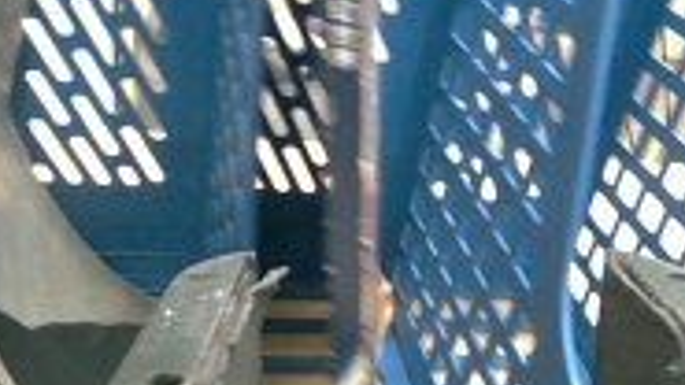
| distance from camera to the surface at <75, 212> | 320 mm |
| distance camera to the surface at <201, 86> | 304 mm |
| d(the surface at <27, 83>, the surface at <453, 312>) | 172 mm |
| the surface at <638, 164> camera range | 317 mm |
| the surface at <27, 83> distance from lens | 291 mm |
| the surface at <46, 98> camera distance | 295 mm |
